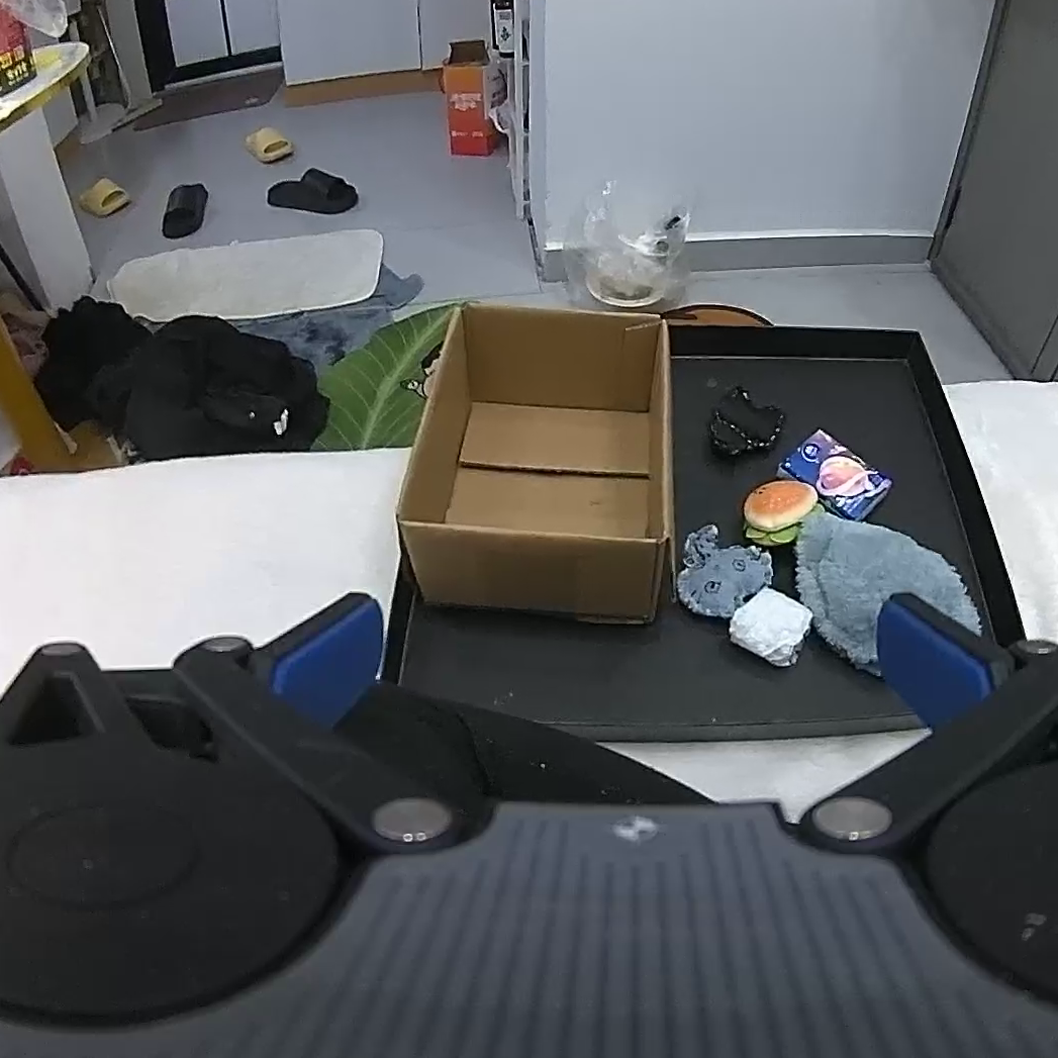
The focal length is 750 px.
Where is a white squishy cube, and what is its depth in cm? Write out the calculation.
Location: (770, 627)
Endpoints: (738, 608), (803, 642)
Apparent size = sqrt((803 - 738)^2 + (642 - 608)^2) = 73 px
True size: about 4.6 cm
Depth = focal length * true size / apparent size = 750 * 4.6 / 73 = 47.3 cm
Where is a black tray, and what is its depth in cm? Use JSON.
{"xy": [939, 416], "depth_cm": 59.2}
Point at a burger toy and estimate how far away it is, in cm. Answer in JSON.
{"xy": [780, 510], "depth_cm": 50.0}
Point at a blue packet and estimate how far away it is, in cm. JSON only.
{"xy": [836, 475], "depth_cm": 54.1}
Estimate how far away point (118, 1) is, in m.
2.107
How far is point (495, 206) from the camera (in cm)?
175.6
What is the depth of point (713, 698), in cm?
43.6
